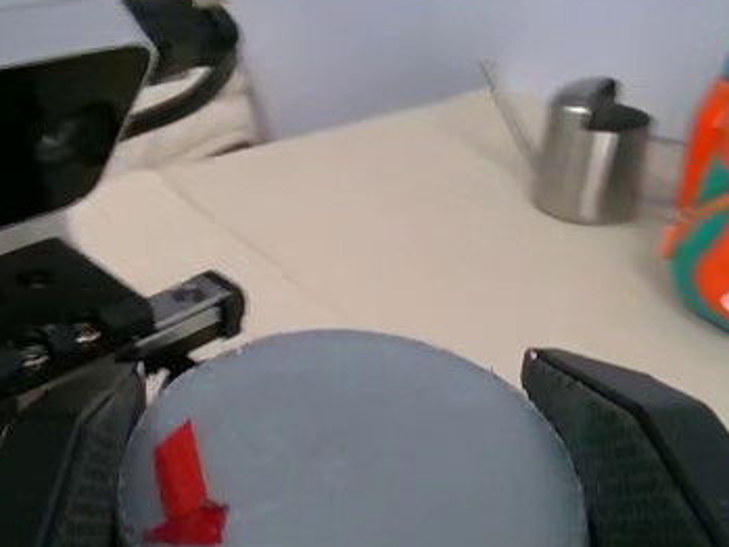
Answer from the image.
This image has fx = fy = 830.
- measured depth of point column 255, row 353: 99 millimeters
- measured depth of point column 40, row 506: 64 millimeters
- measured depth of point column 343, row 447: 86 millimeters
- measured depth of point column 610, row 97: 627 millimeters
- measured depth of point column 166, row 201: 644 millimeters
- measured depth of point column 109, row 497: 78 millimeters
